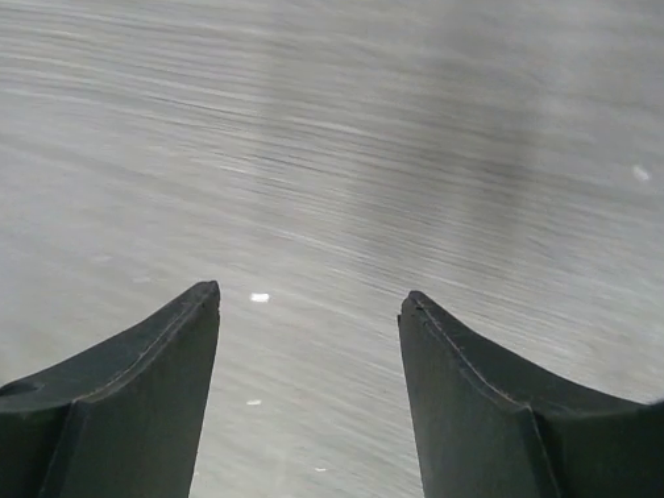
Give me the depth of pixel x=63, y=407. Reply in plain English.
Somewhere near 60mm.
Quick one: depth of pixel x=594, y=344? Reply in plain English.
Approximately 200mm.
what depth is pixel x=112, y=9 at
Reply in plain English.
Approximately 251mm.
Would you say pixel x=243, y=451 or pixel x=460, y=74 is farther from the camera? Reply in plain English.
I'd go with pixel x=243, y=451.
Tell me how far into the scene pixel x=352, y=327 sits, measured from the camera. Reply in plain English.
241mm or so.
What's the camera depth reading for pixel x=539, y=173? Reply in plain English.
192mm.
